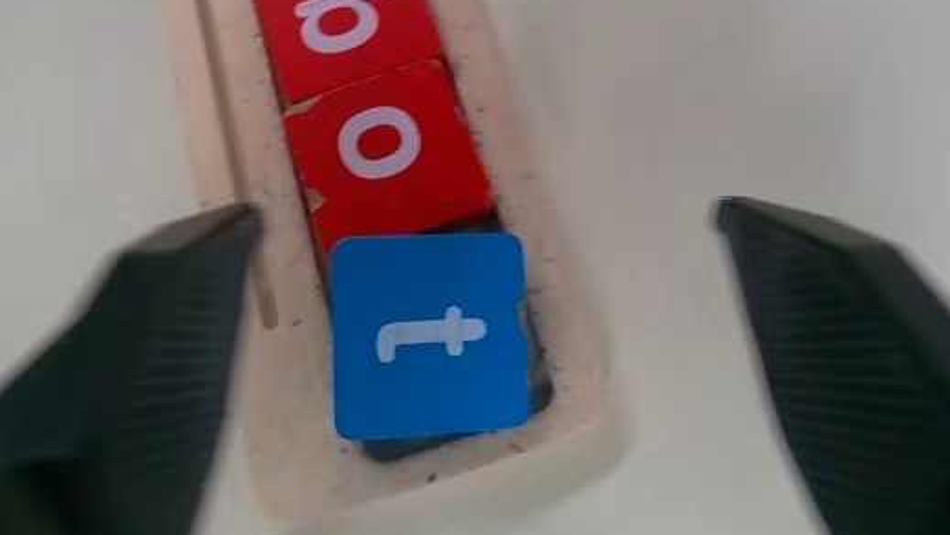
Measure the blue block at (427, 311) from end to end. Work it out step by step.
Physical span: about 3.2 cm
Edges: (424, 235), (434, 434)
Span in pixels = sqrt((434 - 424)^2 + (434 - 235)^2) = 199 px
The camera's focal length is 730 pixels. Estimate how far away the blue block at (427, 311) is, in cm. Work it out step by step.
Depth = focal length * physical span / span in pixels = 730 * 3.2 / 199 = 11.7 cm
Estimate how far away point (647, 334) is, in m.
0.127
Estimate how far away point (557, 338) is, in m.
0.127
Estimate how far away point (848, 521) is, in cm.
7.2
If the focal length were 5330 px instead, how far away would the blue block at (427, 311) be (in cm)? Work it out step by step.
Depth = focal length * physical span / span in pixels = 5330 * 3.2 / 199 = 85.7 cm
